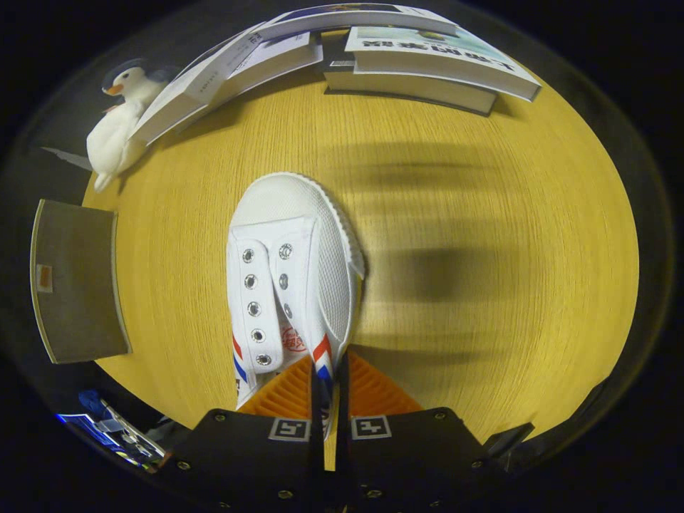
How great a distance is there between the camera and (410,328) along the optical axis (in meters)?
0.17

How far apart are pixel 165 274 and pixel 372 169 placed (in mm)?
261

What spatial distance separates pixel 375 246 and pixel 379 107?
16.3 cm

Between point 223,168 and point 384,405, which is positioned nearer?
point 384,405

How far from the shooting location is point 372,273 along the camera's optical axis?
17.5cm

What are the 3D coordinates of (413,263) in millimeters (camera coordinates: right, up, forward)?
(54, -6, 170)

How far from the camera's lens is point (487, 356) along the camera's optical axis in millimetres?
152

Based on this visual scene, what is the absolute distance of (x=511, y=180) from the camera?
0.16m

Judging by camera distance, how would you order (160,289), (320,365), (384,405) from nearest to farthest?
(384,405) → (320,365) → (160,289)

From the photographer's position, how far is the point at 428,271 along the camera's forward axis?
168mm

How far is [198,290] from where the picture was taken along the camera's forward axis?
0.688ft

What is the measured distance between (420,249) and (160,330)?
0.32 m

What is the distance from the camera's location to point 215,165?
0.704 feet

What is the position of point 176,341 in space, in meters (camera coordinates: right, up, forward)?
(-0.202, -0.118, 0.215)

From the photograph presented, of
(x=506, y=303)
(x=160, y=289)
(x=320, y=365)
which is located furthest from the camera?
(x=160, y=289)

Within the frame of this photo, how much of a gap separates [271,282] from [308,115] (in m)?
0.20

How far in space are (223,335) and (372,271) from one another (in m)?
0.17

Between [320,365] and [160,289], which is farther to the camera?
[160,289]

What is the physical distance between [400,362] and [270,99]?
34.3 centimetres

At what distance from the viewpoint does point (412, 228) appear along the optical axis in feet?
0.57

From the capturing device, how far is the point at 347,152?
0.617 ft

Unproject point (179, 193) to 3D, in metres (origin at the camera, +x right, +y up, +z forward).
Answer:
(-0.193, 0.090, 0.223)

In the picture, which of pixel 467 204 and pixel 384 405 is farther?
pixel 467 204
